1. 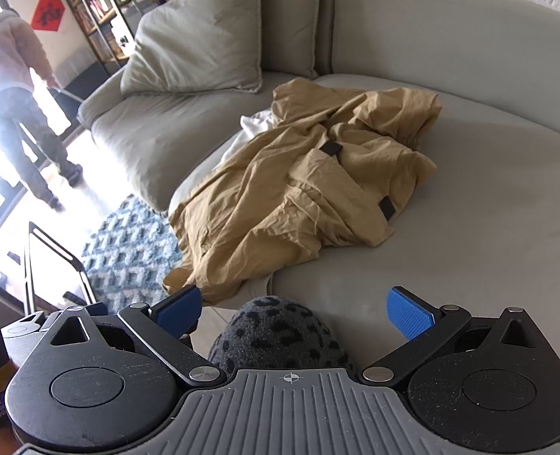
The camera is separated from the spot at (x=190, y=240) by 440 millimeters.
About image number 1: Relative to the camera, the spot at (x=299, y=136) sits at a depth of 430 millimeters.
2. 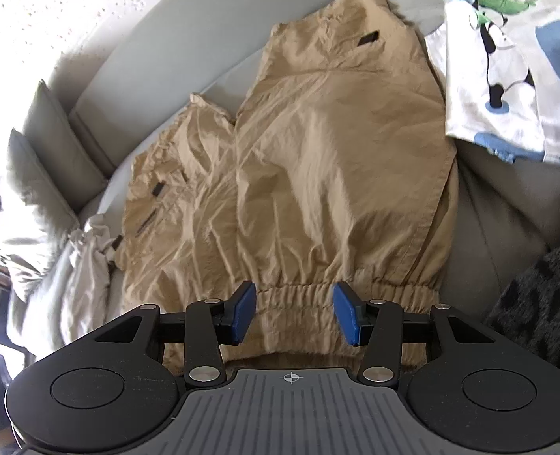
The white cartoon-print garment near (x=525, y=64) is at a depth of 123 millimeters.
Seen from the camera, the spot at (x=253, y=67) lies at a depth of 467 millimeters.
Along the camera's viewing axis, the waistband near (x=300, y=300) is 171 millimeters out.
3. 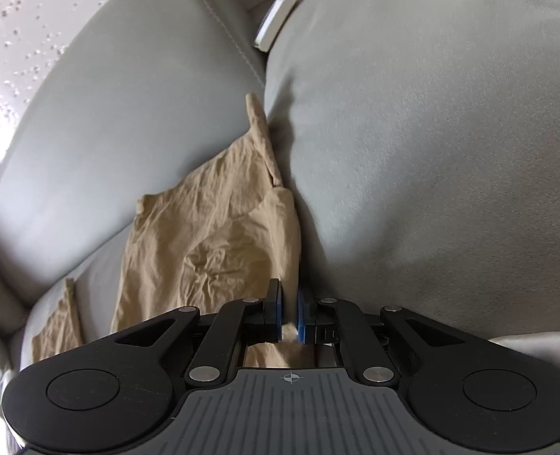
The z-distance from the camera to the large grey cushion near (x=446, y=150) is 88 millimeters.
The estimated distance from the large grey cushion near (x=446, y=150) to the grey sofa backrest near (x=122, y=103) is 321 millimeters.
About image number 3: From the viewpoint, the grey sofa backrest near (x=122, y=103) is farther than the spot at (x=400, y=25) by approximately 171 millimeters.
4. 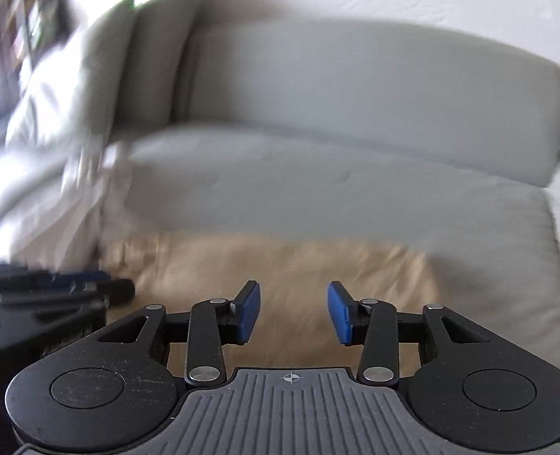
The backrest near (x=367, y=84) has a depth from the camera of 490 millimeters.
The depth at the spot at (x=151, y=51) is 591 millimeters.
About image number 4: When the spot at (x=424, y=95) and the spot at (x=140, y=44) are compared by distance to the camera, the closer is the spot at (x=424, y=95).
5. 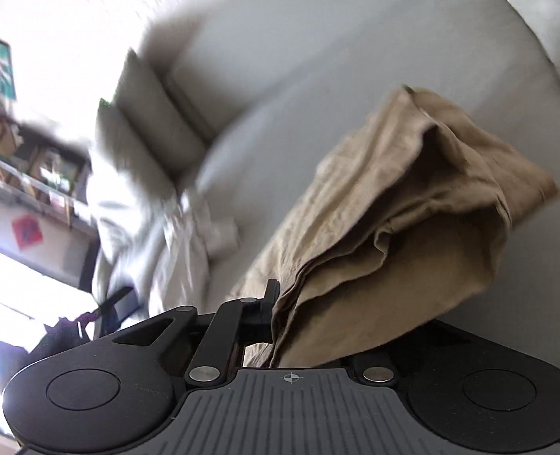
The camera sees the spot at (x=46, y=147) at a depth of 1508 millimeters.
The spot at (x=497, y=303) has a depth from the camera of 137 millimeters.
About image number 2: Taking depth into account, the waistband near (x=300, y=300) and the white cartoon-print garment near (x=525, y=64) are 219 millimeters apart.
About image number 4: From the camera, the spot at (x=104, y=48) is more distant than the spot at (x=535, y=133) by 173 millimeters.
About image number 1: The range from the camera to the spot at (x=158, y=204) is 693 millimeters.
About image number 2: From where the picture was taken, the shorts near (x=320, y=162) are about 206 millimeters away.
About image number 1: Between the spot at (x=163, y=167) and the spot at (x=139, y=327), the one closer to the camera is the spot at (x=139, y=327).
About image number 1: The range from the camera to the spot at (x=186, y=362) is 65 millimeters.
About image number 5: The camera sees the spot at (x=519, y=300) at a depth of 127 millimeters.
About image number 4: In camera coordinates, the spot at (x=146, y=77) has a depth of 620 millimeters.
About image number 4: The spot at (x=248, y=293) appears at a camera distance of 106 millimeters.
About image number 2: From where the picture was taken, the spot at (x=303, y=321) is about 169 millimeters away.
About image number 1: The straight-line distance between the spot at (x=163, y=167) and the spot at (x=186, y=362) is 680 millimeters.
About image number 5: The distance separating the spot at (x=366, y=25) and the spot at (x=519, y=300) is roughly 524 millimeters.
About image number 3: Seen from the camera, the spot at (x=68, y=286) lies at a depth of 349 millimeters.
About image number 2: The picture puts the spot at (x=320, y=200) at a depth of 190 millimeters.
